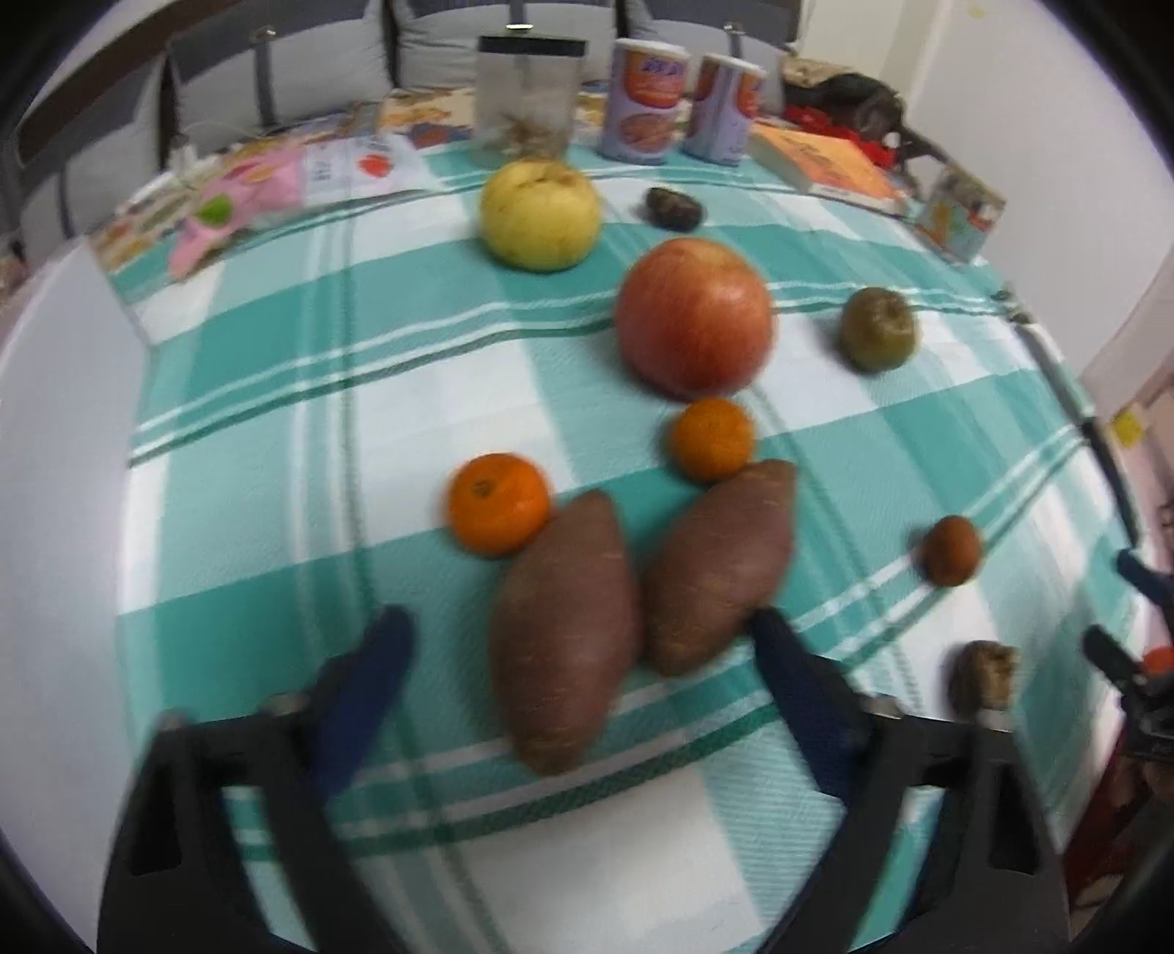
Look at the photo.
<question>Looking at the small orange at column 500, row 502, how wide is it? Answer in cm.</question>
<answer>approx. 3.3 cm</answer>
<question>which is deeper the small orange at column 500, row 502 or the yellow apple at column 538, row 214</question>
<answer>the yellow apple</answer>
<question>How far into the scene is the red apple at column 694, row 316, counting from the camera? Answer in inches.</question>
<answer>approx. 5.8 in</answer>
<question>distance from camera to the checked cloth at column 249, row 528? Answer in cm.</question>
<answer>approx. 13.8 cm</answer>
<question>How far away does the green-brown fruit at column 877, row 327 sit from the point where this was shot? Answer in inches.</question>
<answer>approx. 7.4 in</answer>
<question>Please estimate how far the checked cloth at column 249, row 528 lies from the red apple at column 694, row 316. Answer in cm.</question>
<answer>approx. 18.3 cm</answer>
